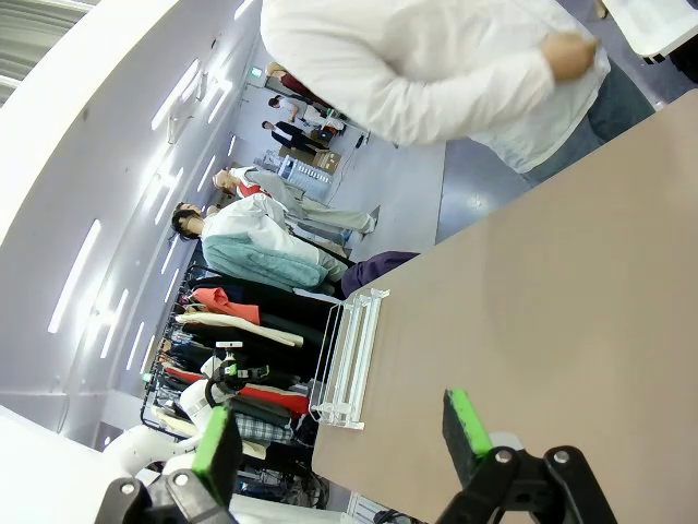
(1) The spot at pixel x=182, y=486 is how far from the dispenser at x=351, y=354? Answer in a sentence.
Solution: They're about 105.9 cm apart.
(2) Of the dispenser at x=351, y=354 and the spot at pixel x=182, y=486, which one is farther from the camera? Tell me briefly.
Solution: Farther: the dispenser at x=351, y=354
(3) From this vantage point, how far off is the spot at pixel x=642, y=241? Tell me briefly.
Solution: About 40.8 cm.
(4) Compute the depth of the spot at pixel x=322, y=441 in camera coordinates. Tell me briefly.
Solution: 109.7 cm or so.
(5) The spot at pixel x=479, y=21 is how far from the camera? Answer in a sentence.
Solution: The spot at pixel x=479, y=21 sits about 55.5 cm away.
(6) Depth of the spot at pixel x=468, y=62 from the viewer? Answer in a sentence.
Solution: I'd estimate 58.3 cm.
